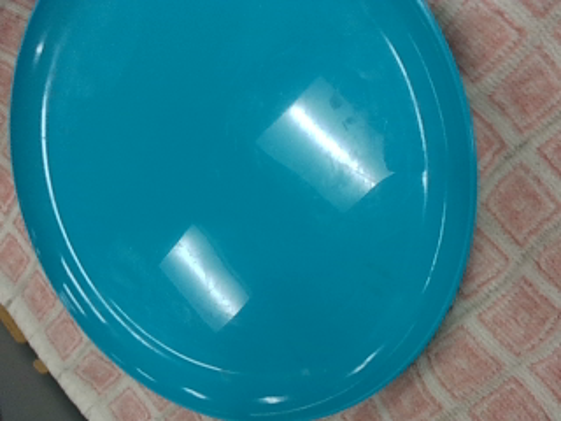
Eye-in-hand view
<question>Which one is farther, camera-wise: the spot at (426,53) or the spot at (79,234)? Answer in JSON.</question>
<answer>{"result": "spot at (79,234)"}</answer>
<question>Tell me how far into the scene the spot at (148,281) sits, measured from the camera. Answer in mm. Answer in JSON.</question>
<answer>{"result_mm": 205}</answer>
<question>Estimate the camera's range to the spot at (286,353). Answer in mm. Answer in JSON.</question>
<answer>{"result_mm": 182}</answer>
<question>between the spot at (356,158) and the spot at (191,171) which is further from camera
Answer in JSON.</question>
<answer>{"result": "spot at (191,171)"}</answer>
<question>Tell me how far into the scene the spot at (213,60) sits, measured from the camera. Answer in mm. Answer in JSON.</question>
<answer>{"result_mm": 176}</answer>
